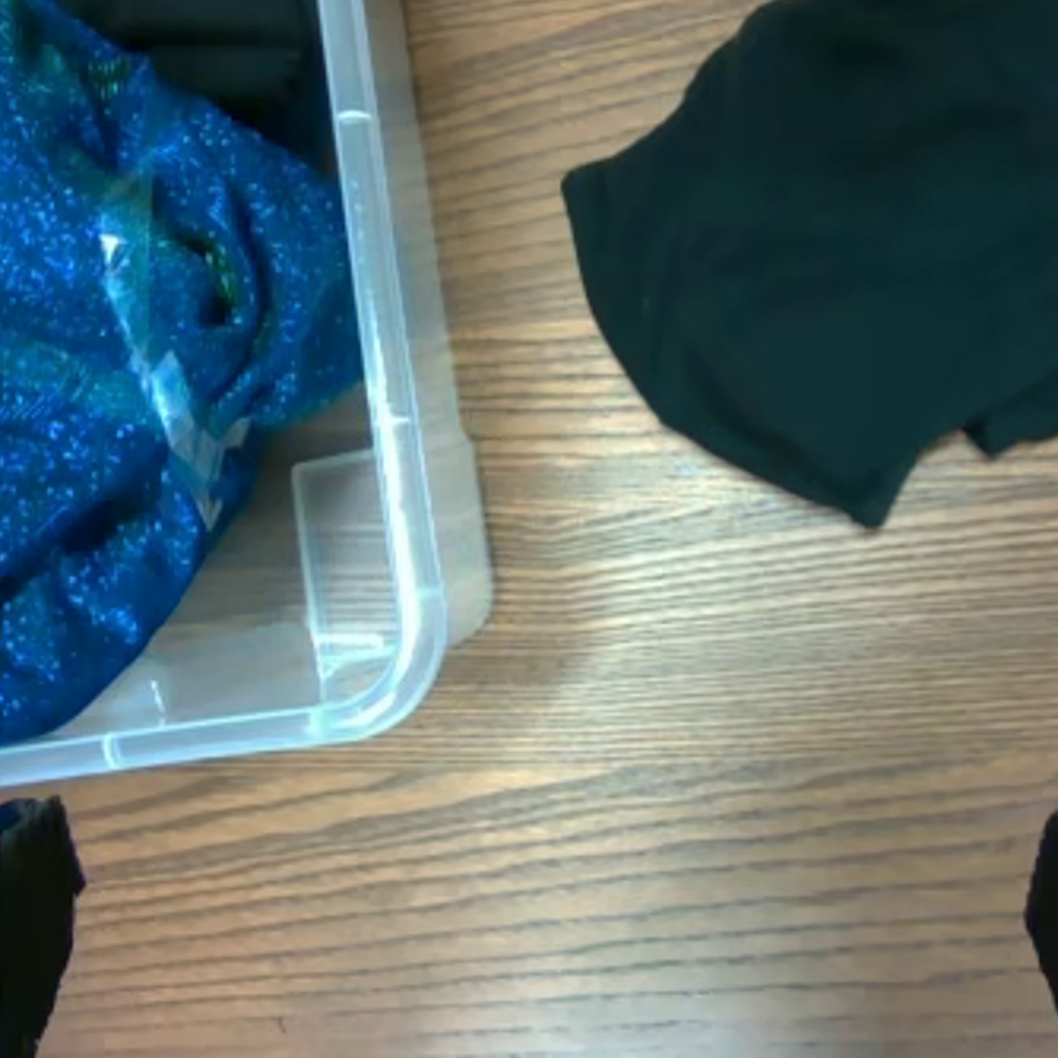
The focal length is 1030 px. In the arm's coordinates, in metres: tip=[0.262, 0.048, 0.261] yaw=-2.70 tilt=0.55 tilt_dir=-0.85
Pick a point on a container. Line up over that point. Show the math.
Container: at (302, 619)
Spot straight below the gripper: (687, 658)
Offset right in the image: about -0.144 m
Offset up in the image: about 0.013 m
Image right, in the arm's axes = (cos(yaw), sin(yaw)) = (cos(-2.70), sin(-2.70)) = (-0.904, -0.427)
Image up, in the arm's axes = (-sin(yaw), cos(yaw)) = (0.427, -0.904)
Move = offset right * image right + offset up * image up = -0.144 * (-0.904, -0.427) + 0.013 * (0.427, -0.904) = (0.136, 0.050) m
New position = tip + move = (0.262, 0.048) + (0.136, 0.050) = (0.398, 0.098) m
Length of the move = sqrt(0.136^2 + 0.050^2) = 0.145 m
Lined up already (within 0.02 m)? 0.145 >= 0.02, so no
